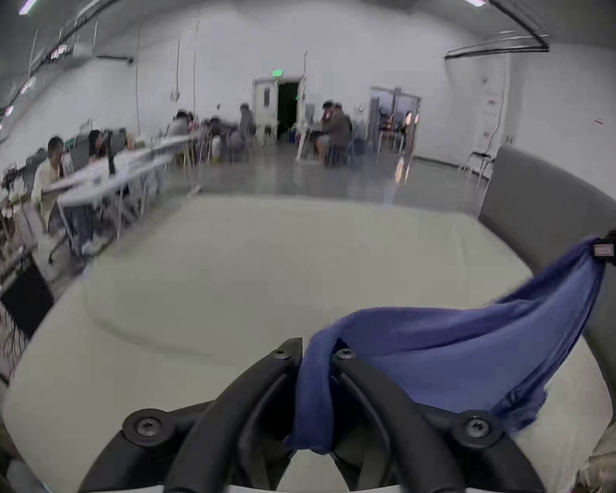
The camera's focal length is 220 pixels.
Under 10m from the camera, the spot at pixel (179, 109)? Yes
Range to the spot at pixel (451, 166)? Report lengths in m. Close to 6.367m.
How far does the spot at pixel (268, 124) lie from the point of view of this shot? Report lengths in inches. The camera is 231.0in from the spot at pixel (268, 124).
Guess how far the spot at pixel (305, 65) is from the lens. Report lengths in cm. 493.7cm from the camera.
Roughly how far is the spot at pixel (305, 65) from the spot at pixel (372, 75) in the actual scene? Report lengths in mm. Around 2015mm, point to point.
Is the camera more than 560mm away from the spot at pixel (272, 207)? Yes
